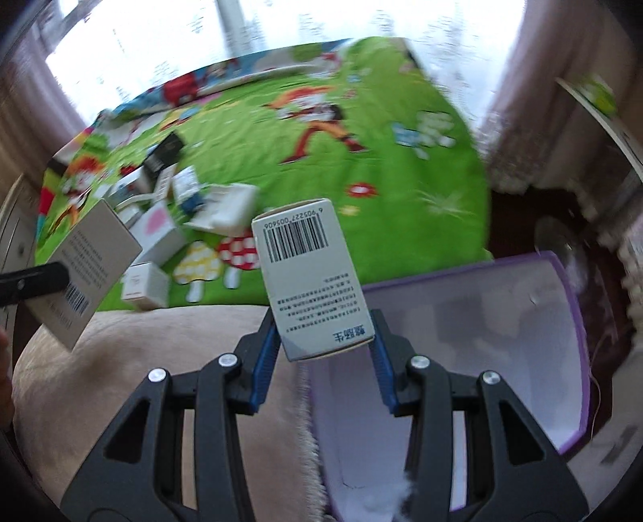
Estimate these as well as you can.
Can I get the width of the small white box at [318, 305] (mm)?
About 38 millimeters, judging by the image.

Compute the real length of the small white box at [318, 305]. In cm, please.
It measures roughly 6.7 centimeters.

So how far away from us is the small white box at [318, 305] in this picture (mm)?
The depth is 100 millimeters.

